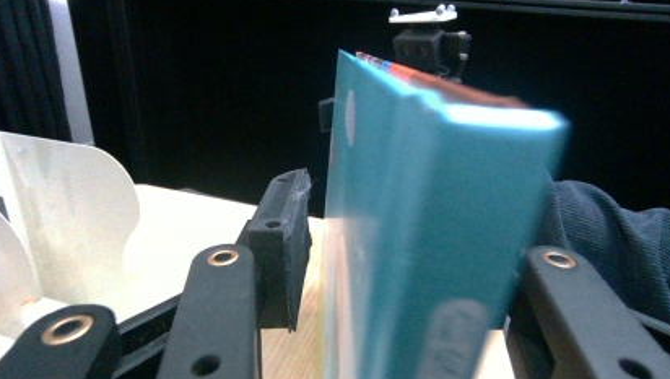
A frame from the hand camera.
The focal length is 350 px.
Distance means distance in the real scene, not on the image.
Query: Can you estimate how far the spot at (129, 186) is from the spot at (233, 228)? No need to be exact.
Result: 248 millimetres
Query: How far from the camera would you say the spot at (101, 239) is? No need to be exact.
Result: 304 millimetres
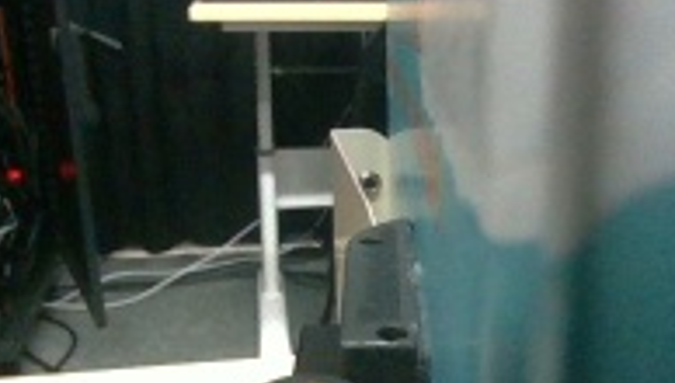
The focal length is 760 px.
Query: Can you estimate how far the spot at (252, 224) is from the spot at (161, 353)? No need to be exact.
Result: 545 millimetres
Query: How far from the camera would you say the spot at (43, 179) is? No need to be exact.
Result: 1913 millimetres
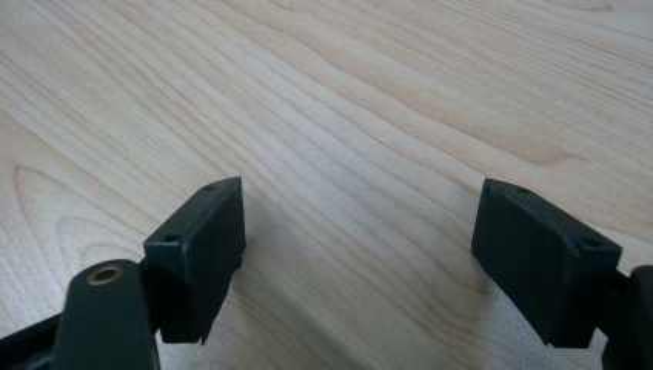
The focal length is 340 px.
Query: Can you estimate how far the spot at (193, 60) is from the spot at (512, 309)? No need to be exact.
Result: 154 millimetres
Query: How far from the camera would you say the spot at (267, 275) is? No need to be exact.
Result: 106 millimetres
